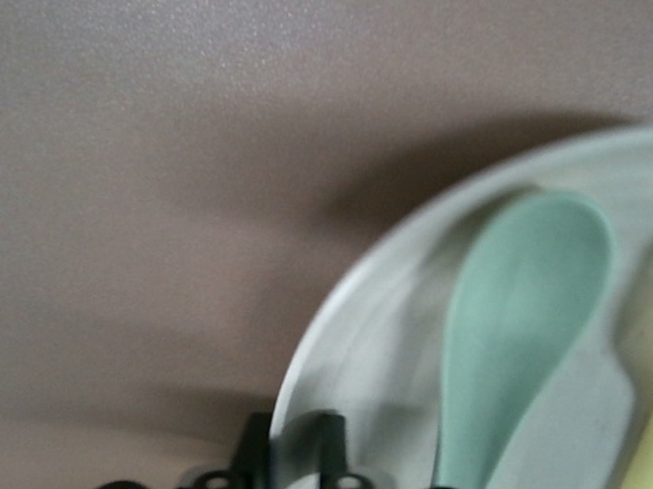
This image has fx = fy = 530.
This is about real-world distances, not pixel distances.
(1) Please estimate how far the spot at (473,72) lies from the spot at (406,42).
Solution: 0.019 m.
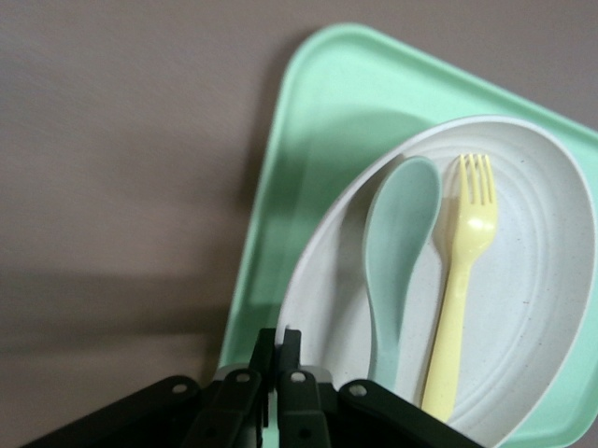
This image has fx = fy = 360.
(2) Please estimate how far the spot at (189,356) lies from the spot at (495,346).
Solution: 0.183 m.
